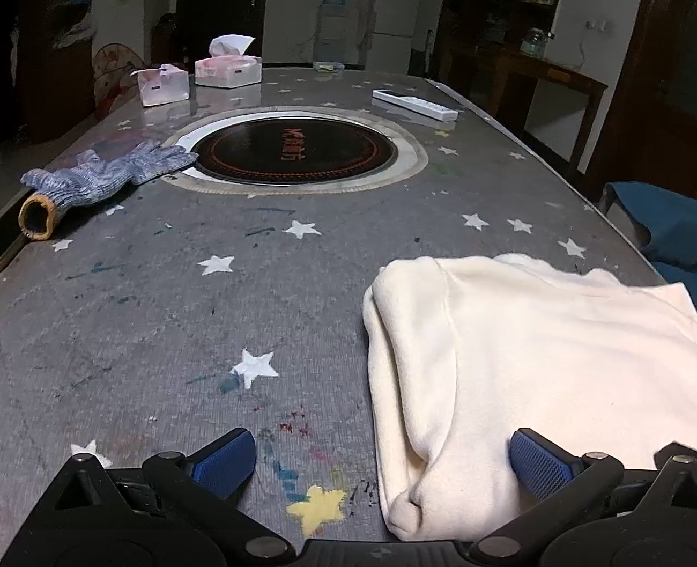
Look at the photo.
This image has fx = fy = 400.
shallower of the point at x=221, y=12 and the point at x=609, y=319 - the point at x=609, y=319
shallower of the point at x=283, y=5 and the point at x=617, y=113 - the point at x=617, y=113
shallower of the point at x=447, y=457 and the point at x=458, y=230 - the point at x=447, y=457
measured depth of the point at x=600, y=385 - 16 cm
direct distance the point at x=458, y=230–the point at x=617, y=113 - 228 cm
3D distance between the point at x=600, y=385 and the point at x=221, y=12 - 497 cm
